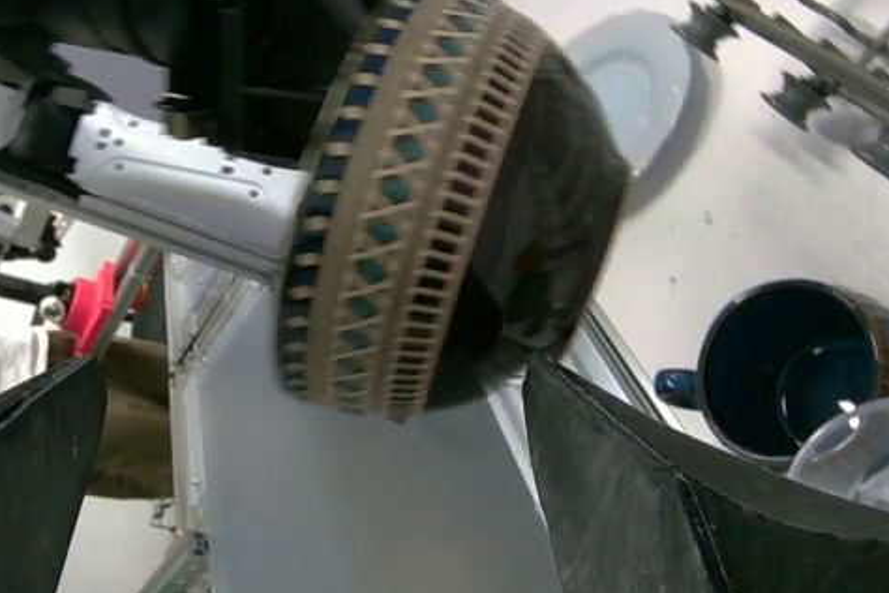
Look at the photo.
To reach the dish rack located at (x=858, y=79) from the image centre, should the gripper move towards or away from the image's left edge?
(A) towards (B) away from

B

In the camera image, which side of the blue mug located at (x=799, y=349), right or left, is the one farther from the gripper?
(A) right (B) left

A

